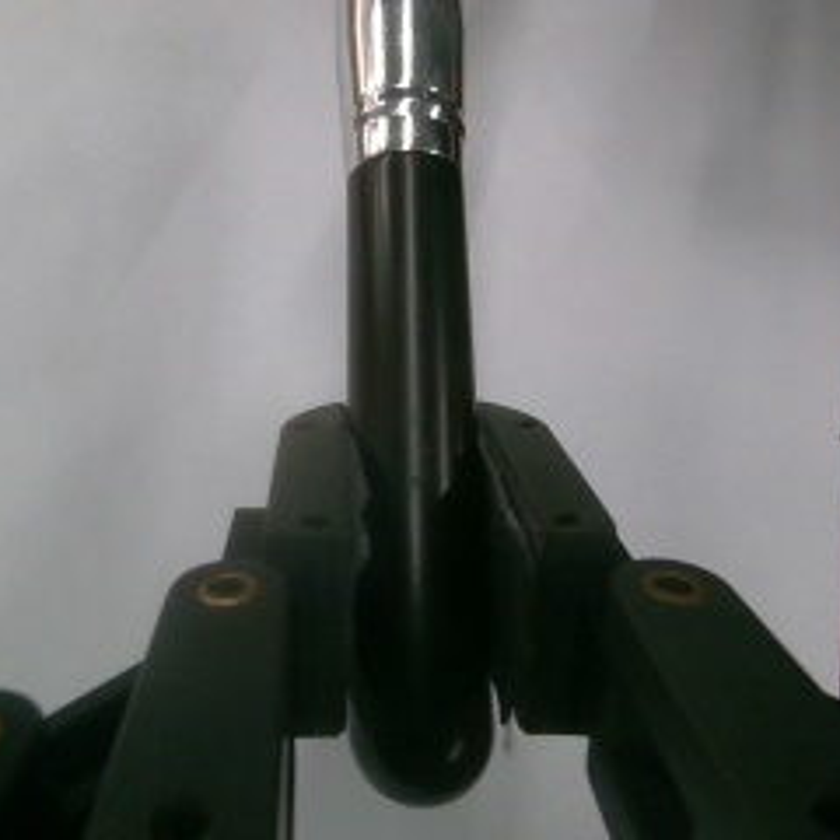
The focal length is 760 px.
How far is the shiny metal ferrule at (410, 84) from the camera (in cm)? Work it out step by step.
True size ≈ 1.4 cm
Edges: (344, 84), (460, 84)
Apparent size = 460 − 344 = 116 px
Depth = focal length × true size / apparent size = 760 × 1.4 / 116 = 9.2 cm
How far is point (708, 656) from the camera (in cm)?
6.1
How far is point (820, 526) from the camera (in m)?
0.176
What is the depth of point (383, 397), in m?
0.090
